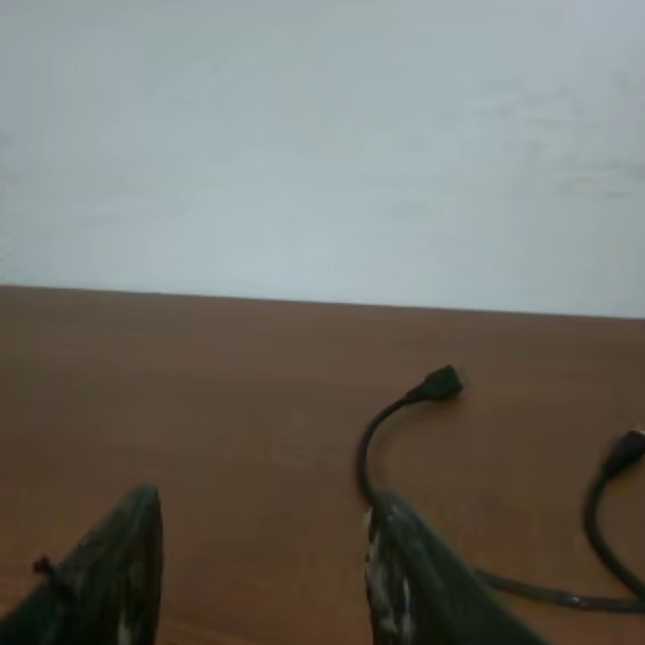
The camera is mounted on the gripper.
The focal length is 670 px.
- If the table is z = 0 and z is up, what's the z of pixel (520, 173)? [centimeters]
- 13.1 centimetres
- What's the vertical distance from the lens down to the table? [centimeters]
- 28.7 centimetres
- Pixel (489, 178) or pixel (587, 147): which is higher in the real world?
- Pixel (587, 147)
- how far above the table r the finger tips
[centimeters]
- 21.8 centimetres
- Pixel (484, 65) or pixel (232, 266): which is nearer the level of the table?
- Pixel (232, 266)
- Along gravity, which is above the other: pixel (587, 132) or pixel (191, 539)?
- Pixel (587, 132)
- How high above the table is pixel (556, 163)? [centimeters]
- 14.0 centimetres
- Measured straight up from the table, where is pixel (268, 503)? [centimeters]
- 0.0 centimetres
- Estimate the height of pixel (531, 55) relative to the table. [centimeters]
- 22.8 centimetres
